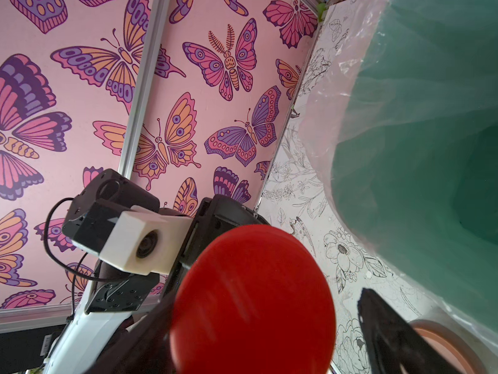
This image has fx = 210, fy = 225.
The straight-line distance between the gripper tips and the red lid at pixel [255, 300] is 21 millimeters.
